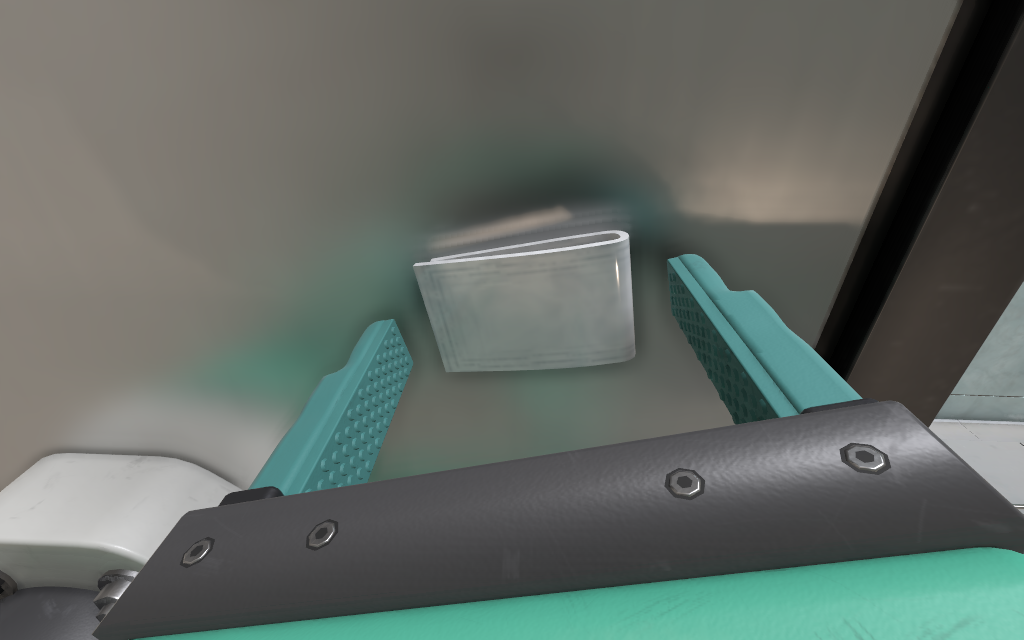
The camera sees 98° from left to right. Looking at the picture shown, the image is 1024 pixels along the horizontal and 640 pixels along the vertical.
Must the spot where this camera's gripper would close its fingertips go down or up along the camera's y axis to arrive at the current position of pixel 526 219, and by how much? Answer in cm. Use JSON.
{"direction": "up", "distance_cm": 3.2}

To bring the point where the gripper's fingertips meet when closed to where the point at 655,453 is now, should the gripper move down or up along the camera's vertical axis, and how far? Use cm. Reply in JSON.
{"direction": "down", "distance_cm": 2.0}

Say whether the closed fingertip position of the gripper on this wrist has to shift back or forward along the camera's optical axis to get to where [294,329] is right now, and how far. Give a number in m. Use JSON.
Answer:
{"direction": "forward", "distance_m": 0.023}

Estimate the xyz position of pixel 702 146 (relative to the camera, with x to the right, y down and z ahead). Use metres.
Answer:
(0.059, -0.053, 0.137)

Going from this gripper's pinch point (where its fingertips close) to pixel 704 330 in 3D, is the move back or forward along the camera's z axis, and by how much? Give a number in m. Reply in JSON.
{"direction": "back", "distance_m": 0.042}

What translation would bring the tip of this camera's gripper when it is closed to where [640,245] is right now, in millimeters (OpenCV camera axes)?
(38, -24, 1)

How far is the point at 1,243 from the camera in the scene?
0.528ft

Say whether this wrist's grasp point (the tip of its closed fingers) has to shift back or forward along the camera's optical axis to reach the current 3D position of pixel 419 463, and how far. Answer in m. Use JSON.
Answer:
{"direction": "forward", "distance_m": 0.058}

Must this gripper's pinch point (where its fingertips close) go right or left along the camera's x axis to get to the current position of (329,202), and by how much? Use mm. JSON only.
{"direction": "left", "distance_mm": 68}

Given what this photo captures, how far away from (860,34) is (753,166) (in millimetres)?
40

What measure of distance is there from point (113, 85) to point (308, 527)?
0.152 meters

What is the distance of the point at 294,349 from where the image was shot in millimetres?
180

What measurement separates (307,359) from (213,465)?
0.088 meters

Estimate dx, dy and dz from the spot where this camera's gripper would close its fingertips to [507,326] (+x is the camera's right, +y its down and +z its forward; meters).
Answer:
(-0.008, 0.004, 0.007)

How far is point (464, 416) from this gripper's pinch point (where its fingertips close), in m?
0.067

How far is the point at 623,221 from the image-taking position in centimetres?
14.9

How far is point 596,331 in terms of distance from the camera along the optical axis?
0.156m

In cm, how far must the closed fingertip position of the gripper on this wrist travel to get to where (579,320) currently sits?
1.7

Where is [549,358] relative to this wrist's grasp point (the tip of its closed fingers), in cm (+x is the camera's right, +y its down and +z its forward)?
(0.7, 1.6, 1.1)

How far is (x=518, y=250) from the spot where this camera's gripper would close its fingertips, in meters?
0.022
